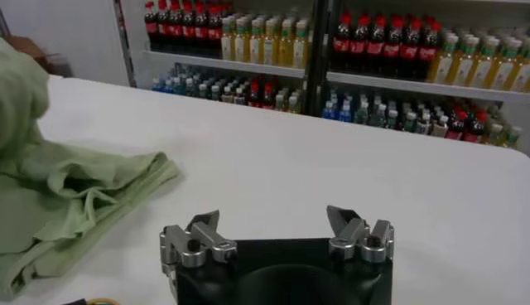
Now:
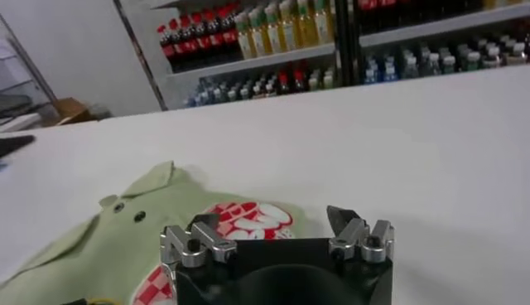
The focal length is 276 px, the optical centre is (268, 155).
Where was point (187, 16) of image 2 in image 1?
[178, 2]
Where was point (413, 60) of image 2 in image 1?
[366, 104]
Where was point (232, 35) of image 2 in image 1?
[216, 33]
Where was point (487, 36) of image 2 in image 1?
[426, 102]
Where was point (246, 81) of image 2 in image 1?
[219, 79]
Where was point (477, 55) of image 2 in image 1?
[414, 115]
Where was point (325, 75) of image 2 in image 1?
[291, 95]
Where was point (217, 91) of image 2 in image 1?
[189, 80]
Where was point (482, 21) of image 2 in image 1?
[423, 89]
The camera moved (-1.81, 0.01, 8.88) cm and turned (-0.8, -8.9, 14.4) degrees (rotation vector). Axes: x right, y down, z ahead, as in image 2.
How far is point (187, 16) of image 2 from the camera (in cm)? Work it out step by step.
Match in image 1: (178, 2)
Lens distortion: small
Corrected for the turn = (178, 2) rotated by (0.8, 8.9, -14.4) degrees = (189, 25)
Disparity in y = 25 - 16 = 9 px, too small to triangulate
Estimated depth ≈ 137.9 cm
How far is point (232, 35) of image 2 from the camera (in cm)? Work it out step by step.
Match in image 1: (216, 33)
Lens distortion: small
Corrected for the turn = (216, 33) rotated by (0.8, 8.9, -14.4) degrees = (230, 43)
Disparity in y = 43 - 35 = 8 px, too small to triangulate
Estimated depth ≈ 127.3 cm
